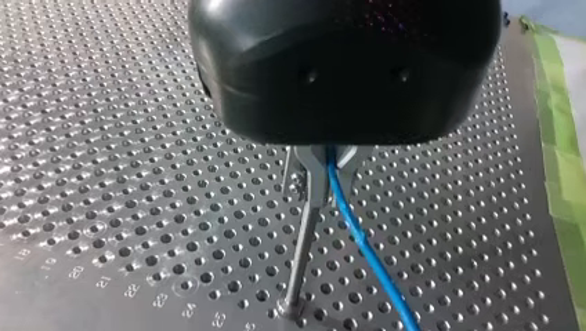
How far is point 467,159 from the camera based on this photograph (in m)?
0.415

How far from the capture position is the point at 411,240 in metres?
0.331

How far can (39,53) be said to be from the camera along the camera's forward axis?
45.6cm

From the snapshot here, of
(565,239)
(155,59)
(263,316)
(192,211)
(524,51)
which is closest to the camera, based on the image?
(263,316)

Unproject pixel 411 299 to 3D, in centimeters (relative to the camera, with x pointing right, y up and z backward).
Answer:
(7.9, -8.4, -29.2)

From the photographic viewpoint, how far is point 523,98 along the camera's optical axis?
0.515m

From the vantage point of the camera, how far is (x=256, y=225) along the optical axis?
1.058 feet

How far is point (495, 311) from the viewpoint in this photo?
0.294 metres

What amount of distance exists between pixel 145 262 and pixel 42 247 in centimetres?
7.0

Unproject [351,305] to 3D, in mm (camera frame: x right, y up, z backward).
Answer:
(36, -86, -283)

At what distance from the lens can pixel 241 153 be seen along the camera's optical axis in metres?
0.380

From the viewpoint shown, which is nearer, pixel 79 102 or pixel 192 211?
pixel 192 211

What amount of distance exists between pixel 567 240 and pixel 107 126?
41.3cm

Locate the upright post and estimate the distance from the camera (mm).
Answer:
(299, 262), 239 mm

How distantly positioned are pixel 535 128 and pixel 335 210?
0.277m

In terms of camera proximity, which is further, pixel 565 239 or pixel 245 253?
pixel 565 239

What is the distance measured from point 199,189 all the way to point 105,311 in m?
0.116

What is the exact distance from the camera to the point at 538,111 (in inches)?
19.61
